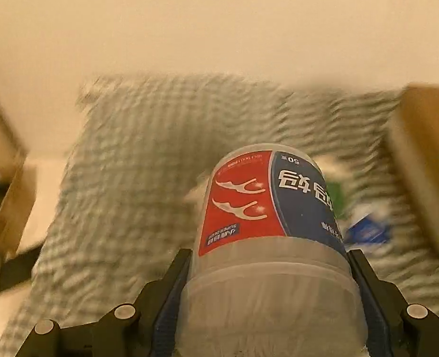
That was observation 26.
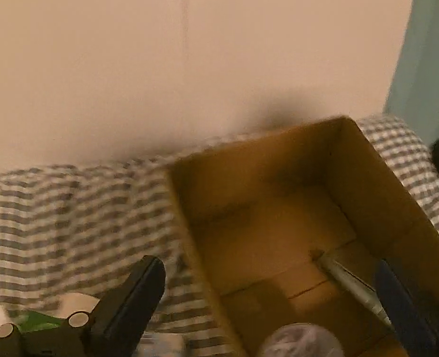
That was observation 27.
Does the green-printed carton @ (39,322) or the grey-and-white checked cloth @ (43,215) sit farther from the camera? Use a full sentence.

Between the grey-and-white checked cloth @ (43,215) and the green-printed carton @ (39,322), the one that lies farther from the camera is the grey-and-white checked cloth.

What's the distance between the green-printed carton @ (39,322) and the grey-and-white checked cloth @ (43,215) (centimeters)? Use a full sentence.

The grey-and-white checked cloth @ (43,215) lies at a distance from the green-printed carton @ (39,322) of about 16.6 cm.

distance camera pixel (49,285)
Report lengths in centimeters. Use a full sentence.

In this image, the depth of pixel (49,285) is roughly 30.5 cm.

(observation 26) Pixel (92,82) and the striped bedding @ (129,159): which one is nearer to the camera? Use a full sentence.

Of pixel (92,82) and the striped bedding @ (129,159), the lower depth value goes to the striped bedding @ (129,159).

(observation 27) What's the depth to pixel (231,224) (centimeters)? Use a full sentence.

The camera is separated from pixel (231,224) by 31.8 cm.

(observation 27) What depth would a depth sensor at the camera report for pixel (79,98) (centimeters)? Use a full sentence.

From where the picture was taken, pixel (79,98) is about 34.6 cm away.

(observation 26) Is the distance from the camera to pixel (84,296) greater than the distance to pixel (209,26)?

No.

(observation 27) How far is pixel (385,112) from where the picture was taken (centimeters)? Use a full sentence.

The camera depth at pixel (385,112) is 48.0 cm.

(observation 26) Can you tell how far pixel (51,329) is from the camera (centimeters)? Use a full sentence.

Pixel (51,329) sits 6.7 cm from the camera.

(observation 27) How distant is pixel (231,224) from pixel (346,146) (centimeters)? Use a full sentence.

The segment joining pixel (346,146) and pixel (231,224) has a length of 15.0 cm.

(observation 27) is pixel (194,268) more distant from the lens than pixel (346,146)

No.

